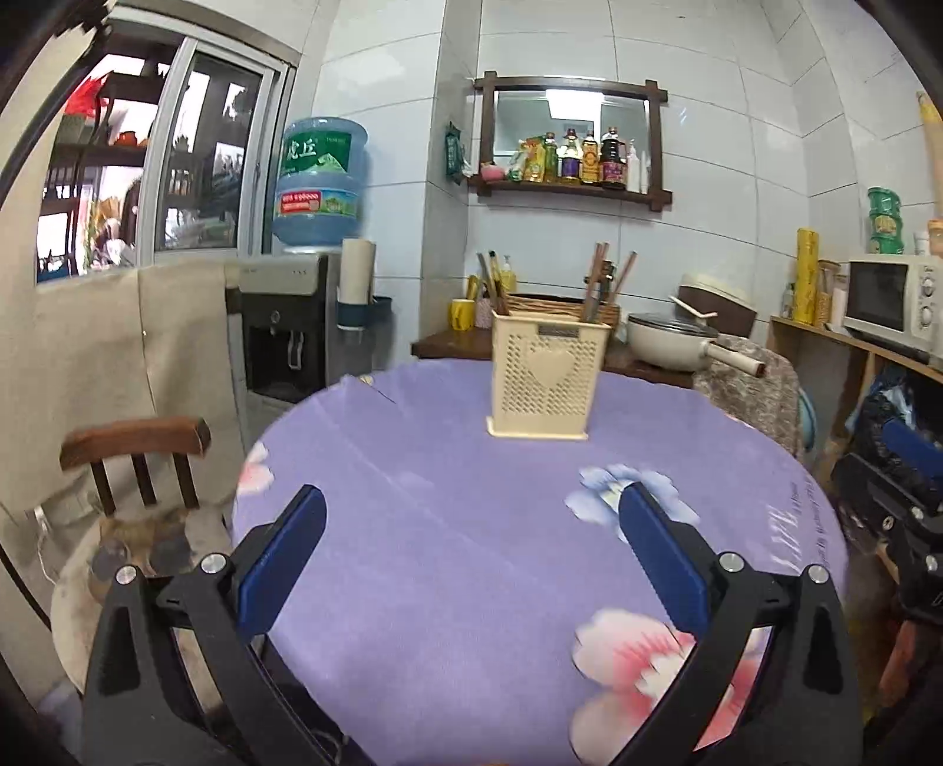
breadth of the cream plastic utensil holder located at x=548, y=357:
5.2 inches
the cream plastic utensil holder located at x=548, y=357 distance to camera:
16.9 inches
